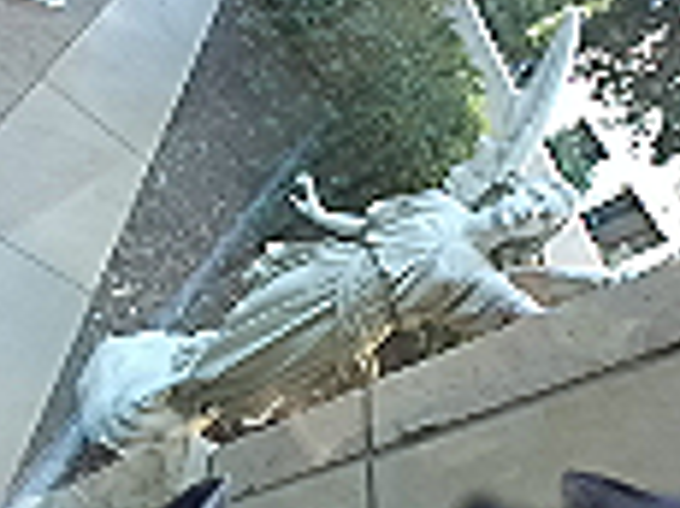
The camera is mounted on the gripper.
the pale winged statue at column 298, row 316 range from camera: 107.5 centimeters
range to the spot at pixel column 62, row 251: 164.9 centimeters
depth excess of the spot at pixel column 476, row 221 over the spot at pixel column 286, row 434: 42.2 centimeters
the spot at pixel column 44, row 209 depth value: 166.0 centimeters
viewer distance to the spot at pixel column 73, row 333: 154.0 centimeters
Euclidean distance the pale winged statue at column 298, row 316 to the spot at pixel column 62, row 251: 98.0 centimeters
